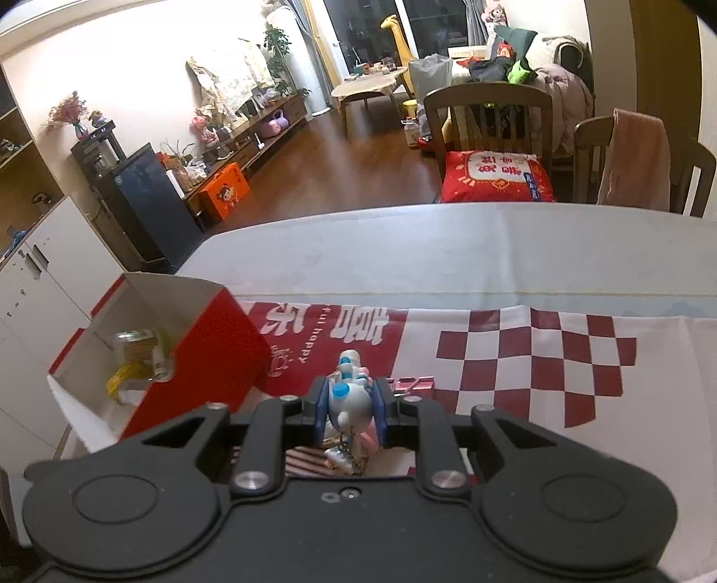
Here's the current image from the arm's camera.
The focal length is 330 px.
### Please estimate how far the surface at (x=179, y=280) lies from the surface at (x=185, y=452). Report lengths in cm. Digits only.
35

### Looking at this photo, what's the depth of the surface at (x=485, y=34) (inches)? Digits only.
115

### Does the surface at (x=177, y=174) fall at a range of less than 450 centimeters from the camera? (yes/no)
yes

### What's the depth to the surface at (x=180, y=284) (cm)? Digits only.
37

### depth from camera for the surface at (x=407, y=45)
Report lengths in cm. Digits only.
345

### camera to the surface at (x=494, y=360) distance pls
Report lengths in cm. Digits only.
29

